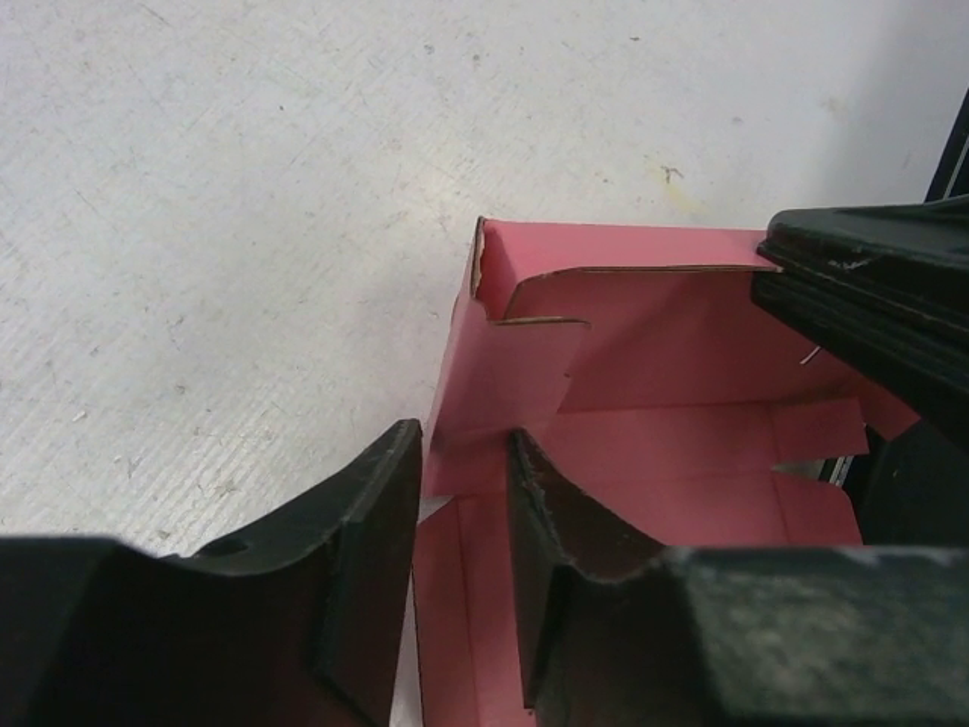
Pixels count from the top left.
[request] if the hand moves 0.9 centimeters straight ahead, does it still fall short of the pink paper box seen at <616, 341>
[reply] Yes.
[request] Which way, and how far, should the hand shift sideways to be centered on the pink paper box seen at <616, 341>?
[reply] Maybe 1.5 inches right.
